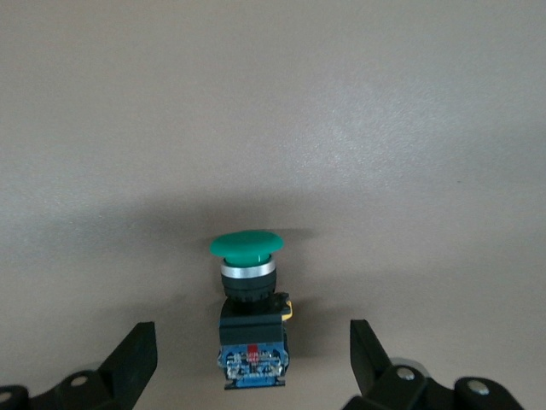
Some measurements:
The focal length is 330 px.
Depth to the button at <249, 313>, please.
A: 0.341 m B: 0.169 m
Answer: B
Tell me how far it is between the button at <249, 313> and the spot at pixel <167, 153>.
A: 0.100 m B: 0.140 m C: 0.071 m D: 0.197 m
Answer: A
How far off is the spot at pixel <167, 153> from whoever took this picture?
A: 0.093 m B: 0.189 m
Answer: B
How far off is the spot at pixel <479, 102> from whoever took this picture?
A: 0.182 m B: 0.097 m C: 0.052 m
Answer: A
